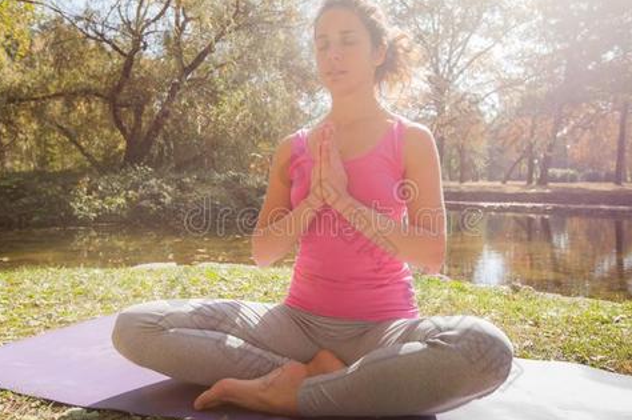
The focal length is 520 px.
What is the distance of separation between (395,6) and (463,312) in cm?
2275

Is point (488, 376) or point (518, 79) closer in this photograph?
point (488, 376)

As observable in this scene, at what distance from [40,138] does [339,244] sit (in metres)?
15.3

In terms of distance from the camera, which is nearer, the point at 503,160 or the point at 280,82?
the point at 280,82

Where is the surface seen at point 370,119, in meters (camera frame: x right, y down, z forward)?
(0.26, -0.43, 2.45)

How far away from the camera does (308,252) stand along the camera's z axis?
2.30 metres

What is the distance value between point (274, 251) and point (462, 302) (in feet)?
9.03

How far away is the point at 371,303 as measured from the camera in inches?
85.4

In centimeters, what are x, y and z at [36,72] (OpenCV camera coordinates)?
(-772, -380, 1453)

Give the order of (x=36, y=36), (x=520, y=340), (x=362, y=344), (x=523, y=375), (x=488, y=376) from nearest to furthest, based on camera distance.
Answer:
(x=488, y=376) → (x=362, y=344) → (x=523, y=375) → (x=520, y=340) → (x=36, y=36)

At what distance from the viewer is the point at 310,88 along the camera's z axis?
16350mm

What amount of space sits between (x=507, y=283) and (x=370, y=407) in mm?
6017

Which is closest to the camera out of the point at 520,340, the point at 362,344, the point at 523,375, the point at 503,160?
the point at 362,344

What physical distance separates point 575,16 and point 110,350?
21951 mm

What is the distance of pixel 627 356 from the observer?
3124 mm

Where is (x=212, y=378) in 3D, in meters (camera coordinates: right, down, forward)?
(-0.43, 0.70, 2.18)

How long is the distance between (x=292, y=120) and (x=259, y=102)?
1240mm

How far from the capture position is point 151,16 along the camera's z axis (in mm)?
15226

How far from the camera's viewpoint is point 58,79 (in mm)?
14903

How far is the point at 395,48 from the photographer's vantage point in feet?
8.44

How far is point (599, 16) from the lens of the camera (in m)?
19.1

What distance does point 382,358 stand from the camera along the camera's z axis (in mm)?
1807

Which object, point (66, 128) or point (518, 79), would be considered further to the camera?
point (518, 79)
